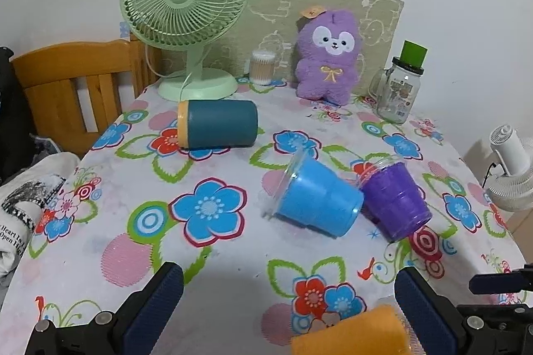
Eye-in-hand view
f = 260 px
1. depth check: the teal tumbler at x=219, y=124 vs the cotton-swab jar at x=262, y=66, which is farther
The cotton-swab jar
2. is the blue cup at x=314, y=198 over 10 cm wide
No
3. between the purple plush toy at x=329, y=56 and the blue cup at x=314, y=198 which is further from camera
The purple plush toy
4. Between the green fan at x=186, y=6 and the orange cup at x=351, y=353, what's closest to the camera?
The orange cup
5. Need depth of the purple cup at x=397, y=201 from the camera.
~25.1 cm
